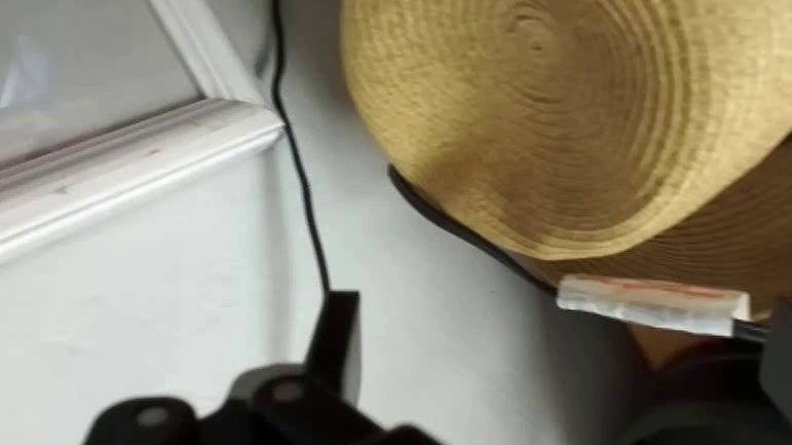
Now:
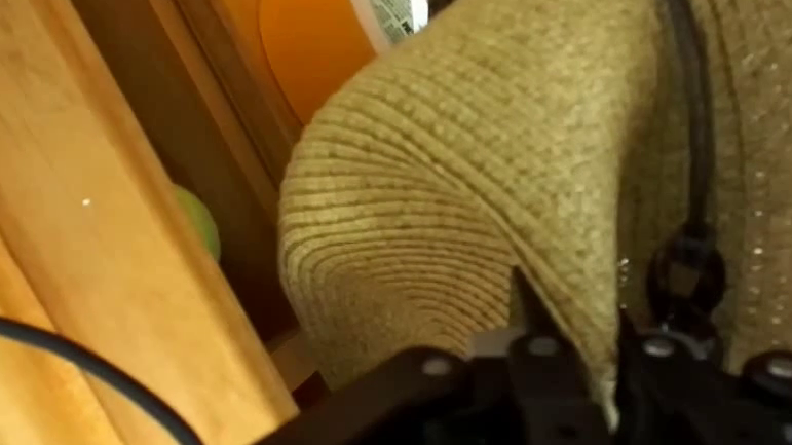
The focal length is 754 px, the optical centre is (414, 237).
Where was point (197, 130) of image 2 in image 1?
out of view
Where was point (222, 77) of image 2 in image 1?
out of view
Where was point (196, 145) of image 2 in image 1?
out of view
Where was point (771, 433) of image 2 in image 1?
on the gripper
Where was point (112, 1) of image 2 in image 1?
out of view
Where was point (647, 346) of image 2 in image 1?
on the gripper
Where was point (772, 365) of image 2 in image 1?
on the gripper
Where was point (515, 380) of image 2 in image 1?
on the gripper
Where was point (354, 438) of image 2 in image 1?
on the gripper
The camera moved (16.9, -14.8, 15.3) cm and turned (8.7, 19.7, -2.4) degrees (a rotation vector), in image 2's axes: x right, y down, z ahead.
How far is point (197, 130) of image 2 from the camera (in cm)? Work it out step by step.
In image 1: out of view, so can't triangulate
Depth ≈ 32.9 cm
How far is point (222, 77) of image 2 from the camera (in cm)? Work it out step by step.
In image 1: out of view, so can't triangulate
Depth ≈ 33.0 cm
